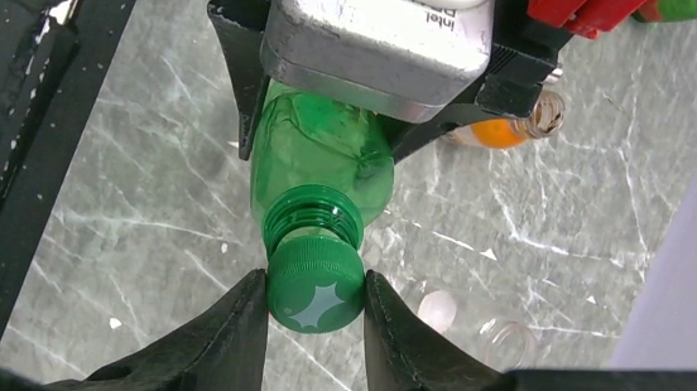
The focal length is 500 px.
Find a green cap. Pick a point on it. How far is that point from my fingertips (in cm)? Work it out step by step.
Where the fingertips would meet: at (314, 283), depth: about 14.9 cm
Green cap: at (316, 275), depth: about 13.6 cm
Forward = object depth - fingertip depth = 13.6 - 14.9 = -1.3 cm
Right of the fingertips: about 0.1 cm
Down from the fingertips: about -0.4 cm
Distance = sqrt(forward^2 + right^2 + down^2) = sqrt((-1.3)^2 + 0.1^2 + (-0.4)^2) = 1.4 cm
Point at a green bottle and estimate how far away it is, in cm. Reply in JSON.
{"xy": [321, 174], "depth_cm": 17.1}
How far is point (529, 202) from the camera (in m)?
0.56
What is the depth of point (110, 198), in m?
0.38
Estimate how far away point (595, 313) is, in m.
0.65
